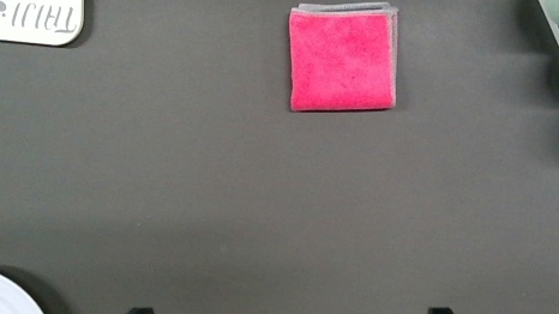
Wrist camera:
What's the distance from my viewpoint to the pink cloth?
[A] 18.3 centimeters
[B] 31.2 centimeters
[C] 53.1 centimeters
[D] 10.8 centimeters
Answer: C
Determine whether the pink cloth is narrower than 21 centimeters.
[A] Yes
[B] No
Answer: A
